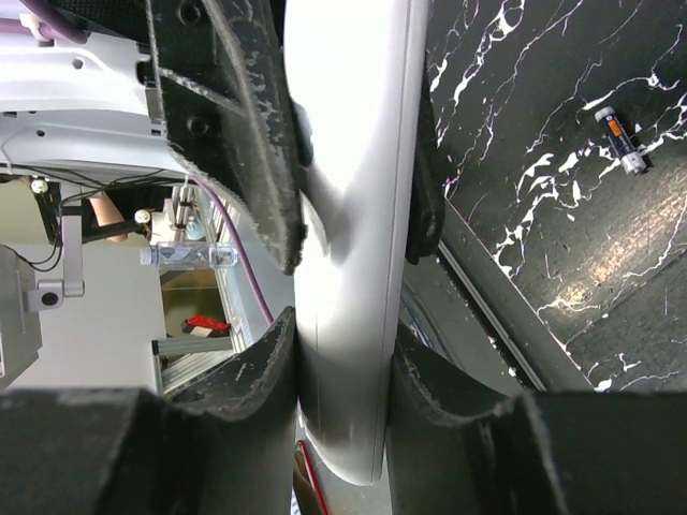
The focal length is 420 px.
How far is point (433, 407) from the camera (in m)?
0.06
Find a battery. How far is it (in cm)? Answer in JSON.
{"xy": [633, 163], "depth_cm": 23.5}
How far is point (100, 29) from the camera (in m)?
0.21
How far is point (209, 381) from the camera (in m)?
0.08
